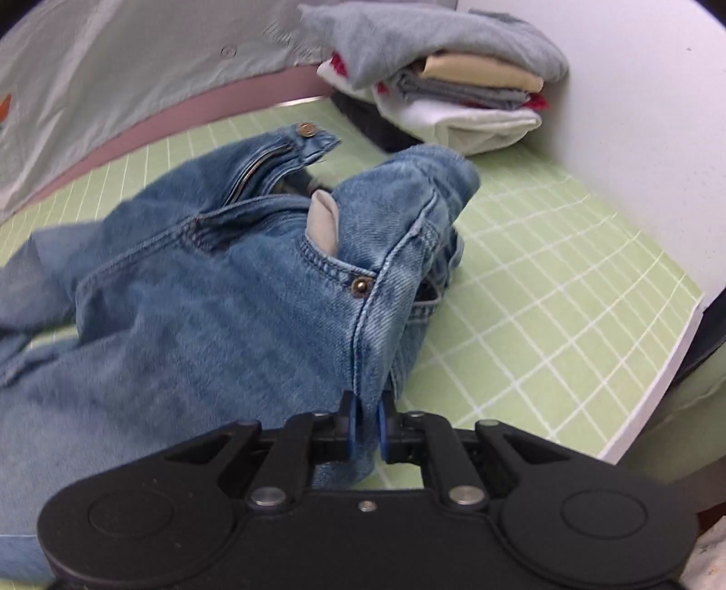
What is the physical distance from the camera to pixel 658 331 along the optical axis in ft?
0.851

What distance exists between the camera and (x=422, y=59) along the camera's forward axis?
11.17 inches

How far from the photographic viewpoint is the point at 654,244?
34.5 centimetres

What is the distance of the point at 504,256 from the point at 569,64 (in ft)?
1.154

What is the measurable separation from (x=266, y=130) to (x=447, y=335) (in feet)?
1.381

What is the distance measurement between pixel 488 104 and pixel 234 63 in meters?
0.428

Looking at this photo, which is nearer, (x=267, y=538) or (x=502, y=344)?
(x=267, y=538)

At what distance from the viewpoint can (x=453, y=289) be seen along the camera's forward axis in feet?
0.887

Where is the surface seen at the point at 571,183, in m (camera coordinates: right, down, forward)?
(0.299, -0.199, 0.416)

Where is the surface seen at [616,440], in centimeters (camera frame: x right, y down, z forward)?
(18.5, 9.3, 19.3)

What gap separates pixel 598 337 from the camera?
25.1cm

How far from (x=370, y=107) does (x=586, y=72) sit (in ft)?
1.075

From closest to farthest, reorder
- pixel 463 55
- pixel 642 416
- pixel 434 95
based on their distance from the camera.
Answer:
pixel 642 416 → pixel 463 55 → pixel 434 95

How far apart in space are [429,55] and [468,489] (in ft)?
1.245

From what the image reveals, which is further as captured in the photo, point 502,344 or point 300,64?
point 300,64

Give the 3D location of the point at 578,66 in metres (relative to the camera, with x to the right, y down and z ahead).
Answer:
(0.299, -0.360, 0.317)

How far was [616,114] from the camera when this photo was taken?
1.018ft

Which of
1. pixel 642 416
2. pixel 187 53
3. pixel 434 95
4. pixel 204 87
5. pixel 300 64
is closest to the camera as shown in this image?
pixel 642 416

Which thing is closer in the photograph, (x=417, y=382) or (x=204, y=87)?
(x=417, y=382)

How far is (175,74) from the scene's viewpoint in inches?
15.27

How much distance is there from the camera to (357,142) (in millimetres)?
422

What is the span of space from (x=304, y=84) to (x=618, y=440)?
686 millimetres

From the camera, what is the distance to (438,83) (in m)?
0.311
